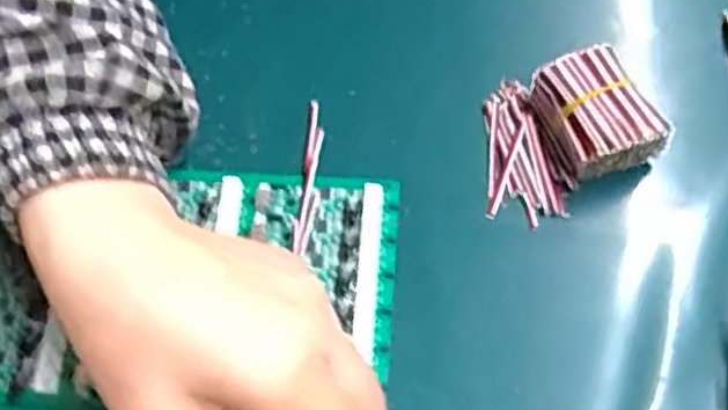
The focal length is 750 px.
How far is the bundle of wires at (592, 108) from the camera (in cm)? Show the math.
Edges: (573, 51), (625, 171)
Real size ≈ 5.8 cm
Size in pixels = √((625 - 573)² + (171 - 51)²) = 131 px
Depth = focal length × real size / size in pixels = 750 × 5.8 / 131 = 33.2 cm
